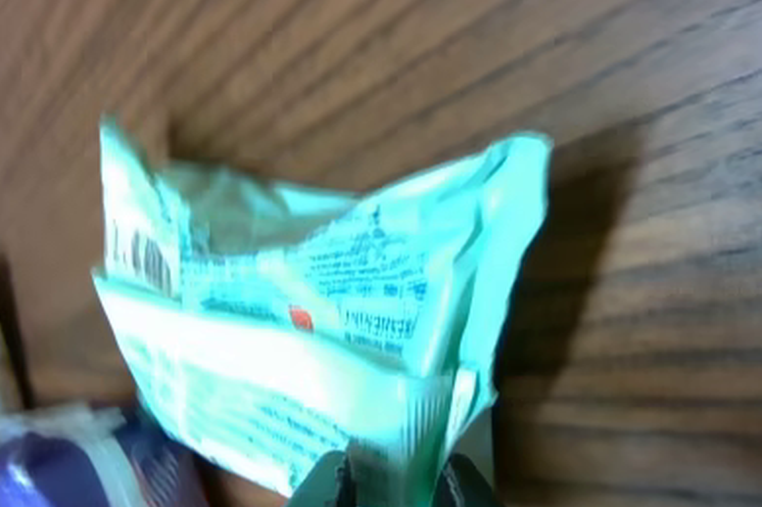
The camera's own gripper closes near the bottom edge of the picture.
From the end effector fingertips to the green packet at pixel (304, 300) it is 4cm.
